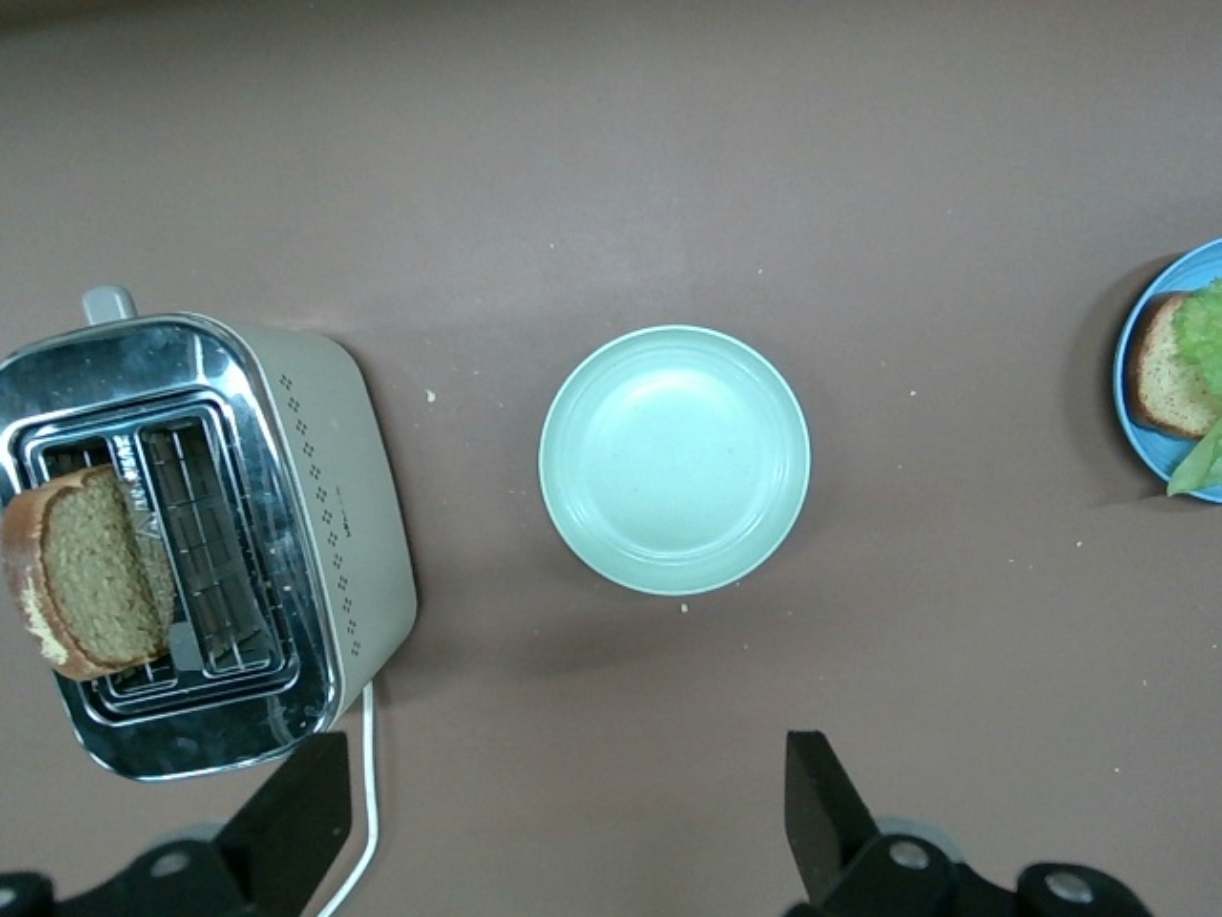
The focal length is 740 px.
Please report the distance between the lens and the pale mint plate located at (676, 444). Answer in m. 0.556 m
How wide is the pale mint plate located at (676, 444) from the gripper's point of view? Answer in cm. 19.8 cm
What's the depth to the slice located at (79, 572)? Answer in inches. 14.2 in
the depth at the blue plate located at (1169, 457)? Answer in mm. 552 mm
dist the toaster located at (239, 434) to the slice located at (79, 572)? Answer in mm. 100 mm
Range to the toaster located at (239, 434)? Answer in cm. 37.9 cm
